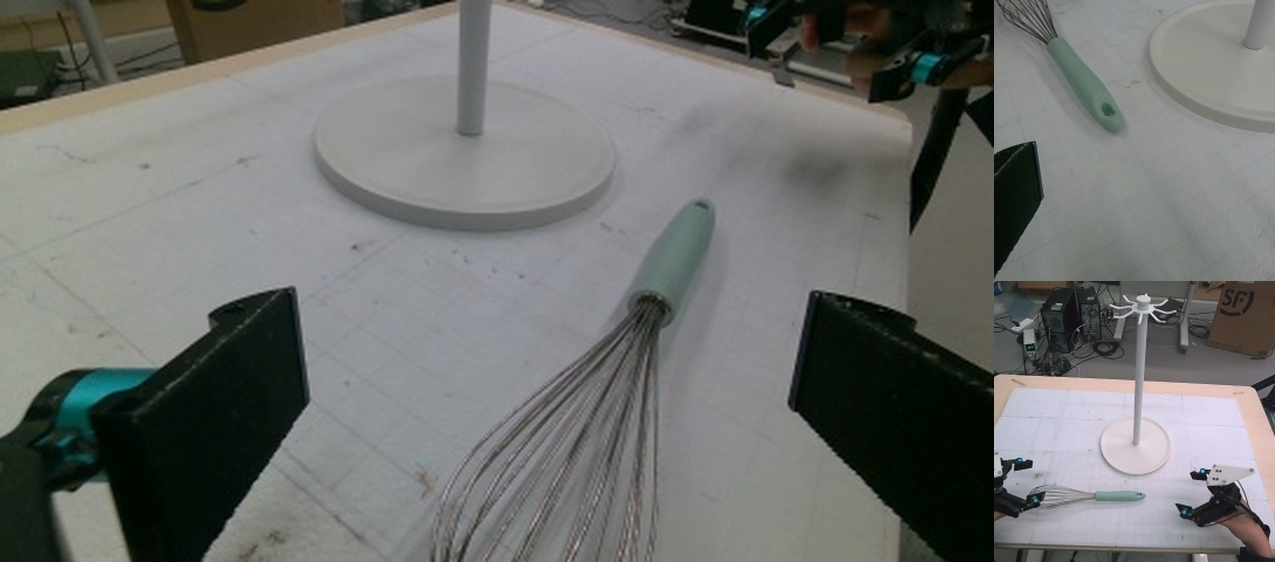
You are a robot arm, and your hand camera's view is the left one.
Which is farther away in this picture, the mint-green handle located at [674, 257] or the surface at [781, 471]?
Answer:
the mint-green handle located at [674, 257]
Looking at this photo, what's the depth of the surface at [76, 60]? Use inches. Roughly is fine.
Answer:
~76 inches
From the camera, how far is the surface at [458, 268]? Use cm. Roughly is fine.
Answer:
~27 centimeters
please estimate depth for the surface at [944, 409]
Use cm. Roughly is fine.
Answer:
~7 centimeters
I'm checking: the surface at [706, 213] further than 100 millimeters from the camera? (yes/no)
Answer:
yes
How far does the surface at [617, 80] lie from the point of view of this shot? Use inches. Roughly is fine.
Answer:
~20 inches
